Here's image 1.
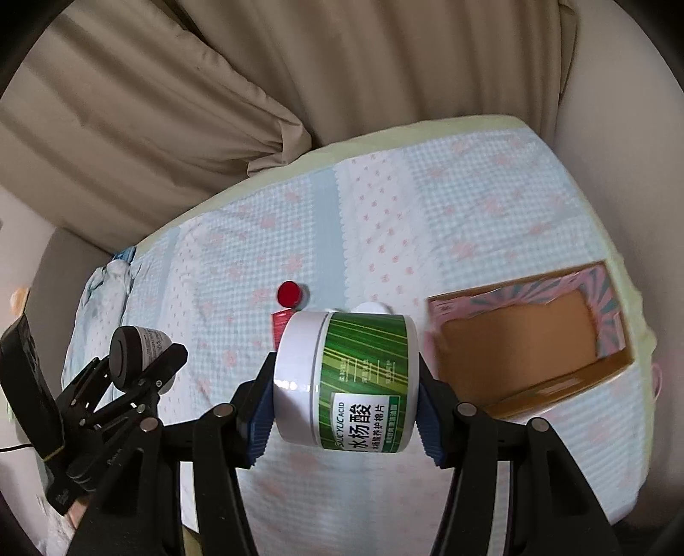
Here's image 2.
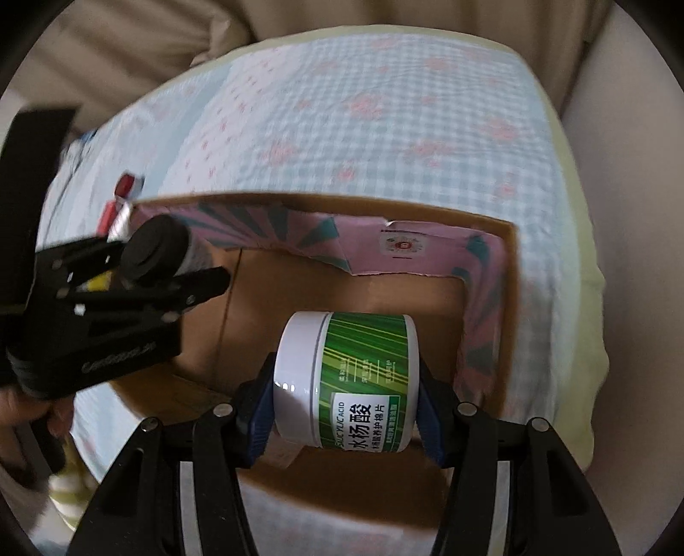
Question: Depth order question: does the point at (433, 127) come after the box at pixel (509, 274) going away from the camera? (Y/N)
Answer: Y

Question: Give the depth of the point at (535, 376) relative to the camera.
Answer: 6.6 in

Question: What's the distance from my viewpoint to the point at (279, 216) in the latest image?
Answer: 6.3 in

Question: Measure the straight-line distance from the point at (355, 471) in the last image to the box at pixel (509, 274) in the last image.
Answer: 5.7 in

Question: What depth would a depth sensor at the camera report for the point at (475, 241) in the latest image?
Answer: 5.2 in

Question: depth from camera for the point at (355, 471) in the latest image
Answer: 5.4 in

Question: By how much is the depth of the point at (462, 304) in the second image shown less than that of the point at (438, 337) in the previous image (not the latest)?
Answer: 7.4 in

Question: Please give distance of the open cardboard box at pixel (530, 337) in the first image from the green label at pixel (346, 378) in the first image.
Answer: 15.4 in

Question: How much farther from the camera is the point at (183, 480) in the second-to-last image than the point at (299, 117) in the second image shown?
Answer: 5.8 in

